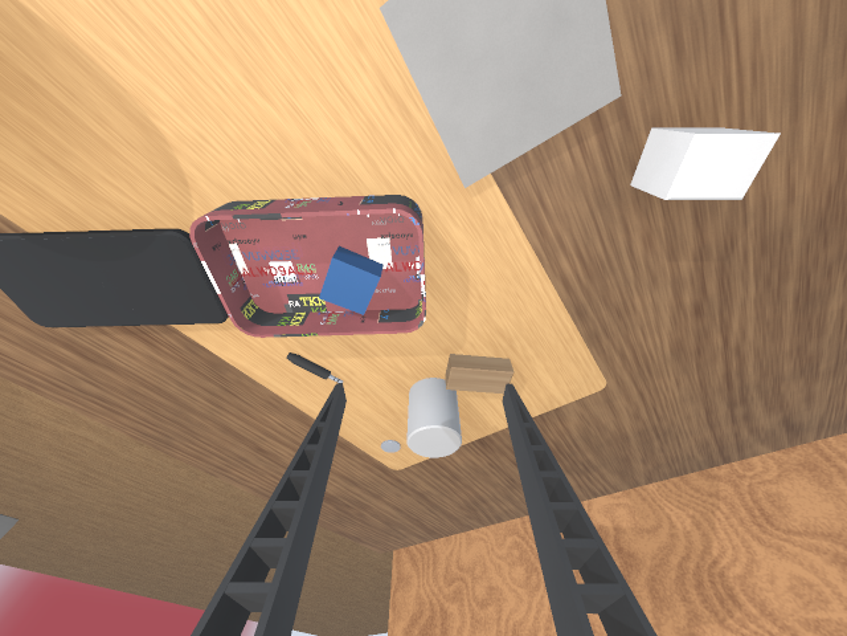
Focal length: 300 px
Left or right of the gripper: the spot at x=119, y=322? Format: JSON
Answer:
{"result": "left"}
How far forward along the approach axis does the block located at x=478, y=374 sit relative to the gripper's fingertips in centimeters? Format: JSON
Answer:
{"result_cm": 7.6}
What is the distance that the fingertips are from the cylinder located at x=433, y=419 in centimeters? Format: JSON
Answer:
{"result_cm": 10.1}
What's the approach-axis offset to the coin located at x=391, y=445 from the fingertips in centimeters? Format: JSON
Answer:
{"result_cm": 9.1}
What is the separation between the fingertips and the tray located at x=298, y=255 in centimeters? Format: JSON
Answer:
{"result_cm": 12.6}
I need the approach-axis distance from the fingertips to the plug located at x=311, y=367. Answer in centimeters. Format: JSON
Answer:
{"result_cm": 8.5}
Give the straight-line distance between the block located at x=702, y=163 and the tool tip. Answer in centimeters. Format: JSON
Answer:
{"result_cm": 16.9}
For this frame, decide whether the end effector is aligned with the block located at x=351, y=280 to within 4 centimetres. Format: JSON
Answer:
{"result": false}
